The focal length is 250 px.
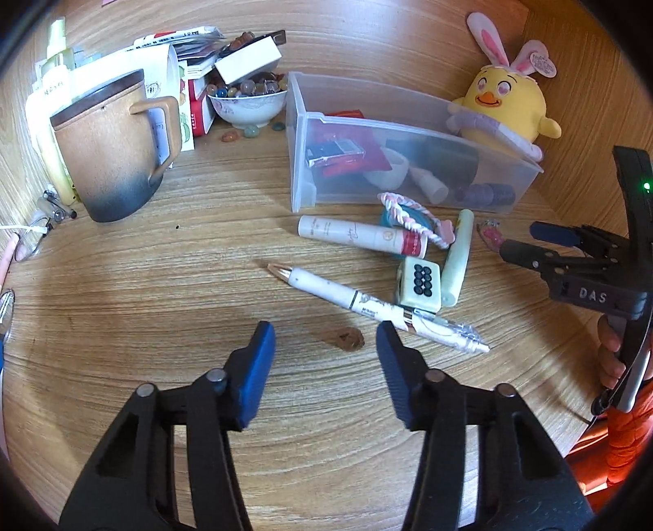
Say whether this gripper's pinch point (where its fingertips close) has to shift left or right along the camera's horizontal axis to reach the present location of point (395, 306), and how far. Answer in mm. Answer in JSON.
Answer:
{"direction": "right", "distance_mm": 39}

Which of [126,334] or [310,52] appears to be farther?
[310,52]

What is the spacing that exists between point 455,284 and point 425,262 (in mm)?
25

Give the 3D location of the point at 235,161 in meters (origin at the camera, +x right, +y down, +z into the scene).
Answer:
(-0.092, -0.104, 0.226)

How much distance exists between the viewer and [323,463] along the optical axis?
0.293 ft

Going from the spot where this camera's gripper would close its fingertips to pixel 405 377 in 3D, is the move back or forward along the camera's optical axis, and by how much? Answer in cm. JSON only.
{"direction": "back", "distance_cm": 5.7}

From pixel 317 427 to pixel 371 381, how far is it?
3.7 cm

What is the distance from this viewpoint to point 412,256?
0.15 metres

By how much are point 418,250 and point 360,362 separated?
7.4 centimetres

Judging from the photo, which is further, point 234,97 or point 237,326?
point 234,97

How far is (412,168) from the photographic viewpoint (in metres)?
0.17

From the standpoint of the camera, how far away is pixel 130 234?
155mm

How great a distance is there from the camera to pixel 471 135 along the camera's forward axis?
0.29 meters

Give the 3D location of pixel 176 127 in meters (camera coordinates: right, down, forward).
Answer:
(-0.107, -0.098, 0.137)

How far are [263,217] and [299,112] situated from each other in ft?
0.27

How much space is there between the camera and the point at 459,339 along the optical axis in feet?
0.42

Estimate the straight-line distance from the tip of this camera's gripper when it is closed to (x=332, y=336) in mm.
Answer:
5

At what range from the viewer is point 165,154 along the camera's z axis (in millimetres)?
196

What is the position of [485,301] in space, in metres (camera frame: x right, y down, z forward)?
(0.117, 0.028, 0.157)

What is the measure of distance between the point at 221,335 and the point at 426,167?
0.18 m

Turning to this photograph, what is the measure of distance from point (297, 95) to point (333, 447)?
215mm

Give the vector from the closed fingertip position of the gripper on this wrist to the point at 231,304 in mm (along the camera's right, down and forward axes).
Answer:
(-54, -12, 5)

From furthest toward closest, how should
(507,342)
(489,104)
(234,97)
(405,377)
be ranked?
(489,104), (234,97), (507,342), (405,377)

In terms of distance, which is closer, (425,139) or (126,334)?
(126,334)

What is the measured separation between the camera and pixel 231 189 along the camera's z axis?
0.648ft

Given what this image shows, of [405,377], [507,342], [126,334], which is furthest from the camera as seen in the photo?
[507,342]

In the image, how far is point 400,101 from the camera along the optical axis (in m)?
0.26
